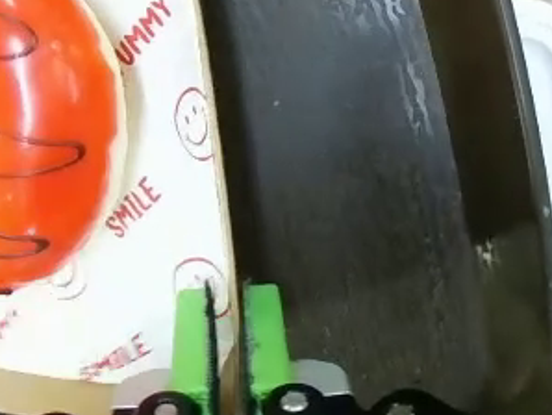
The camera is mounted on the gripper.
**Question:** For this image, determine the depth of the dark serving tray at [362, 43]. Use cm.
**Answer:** 16.1 cm

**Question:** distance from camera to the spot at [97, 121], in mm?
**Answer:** 139 mm

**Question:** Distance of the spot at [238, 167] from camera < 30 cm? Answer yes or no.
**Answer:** yes

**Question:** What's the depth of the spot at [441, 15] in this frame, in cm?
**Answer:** 15.3 cm

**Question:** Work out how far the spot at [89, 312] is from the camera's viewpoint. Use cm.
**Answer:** 16.8 cm

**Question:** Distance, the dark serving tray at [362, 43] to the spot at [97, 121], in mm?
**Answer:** 67 mm

